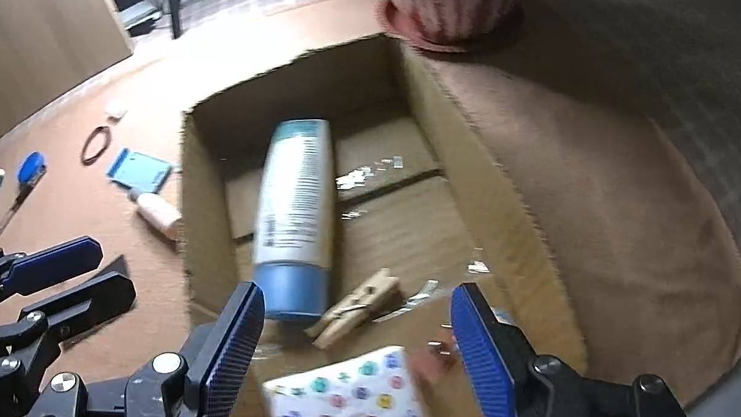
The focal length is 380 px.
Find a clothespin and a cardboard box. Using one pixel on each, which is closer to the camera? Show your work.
Clothespin: pixel (372, 296), depth ≈ 20.6 cm
Cardboard box: pixel (416, 219), depth ≈ 24.2 cm
Depths: 20.6 < 24.2
Closer: clothespin
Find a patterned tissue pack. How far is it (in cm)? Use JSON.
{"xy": [355, 411], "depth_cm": 15.7}
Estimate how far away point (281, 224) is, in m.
0.221
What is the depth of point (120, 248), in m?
0.277
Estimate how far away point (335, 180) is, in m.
0.265
